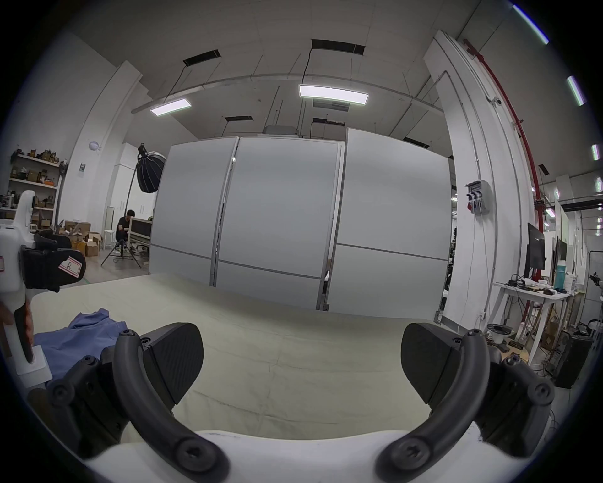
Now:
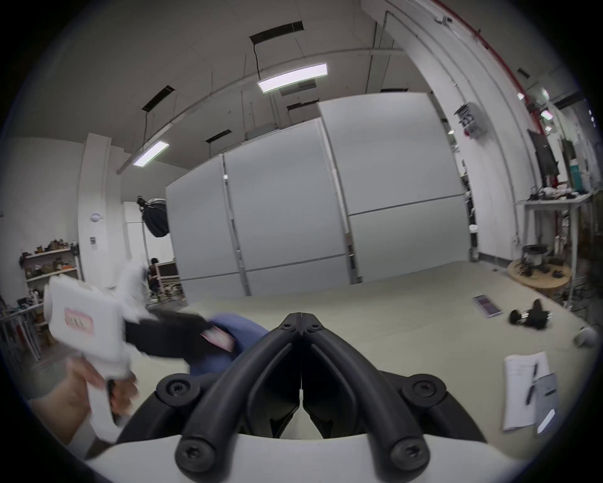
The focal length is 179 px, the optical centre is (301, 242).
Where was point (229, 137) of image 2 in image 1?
[248, 123]
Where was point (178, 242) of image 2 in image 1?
[161, 204]
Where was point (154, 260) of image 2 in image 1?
[131, 213]
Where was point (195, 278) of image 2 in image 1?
[165, 247]
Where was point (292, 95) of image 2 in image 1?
[323, 110]
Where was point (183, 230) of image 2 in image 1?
[171, 195]
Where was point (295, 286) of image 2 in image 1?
[260, 292]
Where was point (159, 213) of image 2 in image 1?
[154, 168]
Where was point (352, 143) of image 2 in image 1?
[364, 178]
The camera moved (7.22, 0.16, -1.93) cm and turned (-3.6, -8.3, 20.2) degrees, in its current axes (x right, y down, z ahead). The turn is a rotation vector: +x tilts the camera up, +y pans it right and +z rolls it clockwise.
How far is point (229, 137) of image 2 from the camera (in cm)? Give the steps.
In image 1: (248, 123)
Lens distortion: too large to triangulate
Estimated depth ~ 646.9 cm
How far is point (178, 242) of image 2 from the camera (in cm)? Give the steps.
In image 1: (161, 204)
Lens distortion: too large to triangulate
Estimated depth ~ 181.5 cm
